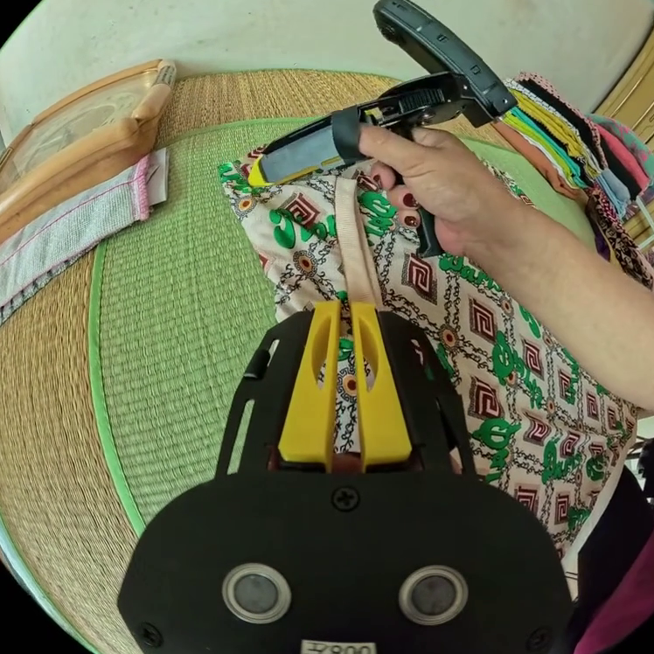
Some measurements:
Between pixel (286, 195) and pixel (198, 349), the greater distance from the camera belongs to pixel (286, 195).
Between pixel (487, 163) and pixel (531, 379), the greater distance from the camera belongs to pixel (487, 163).
Between pixel (229, 119) and pixel (435, 330), the greater distance from the camera belongs to pixel (229, 119).
Pixel (356, 189) is at a depth of 30.1 cm.
The direct distance between pixel (229, 119) and pixel (286, 195) works out to 26.5 cm.
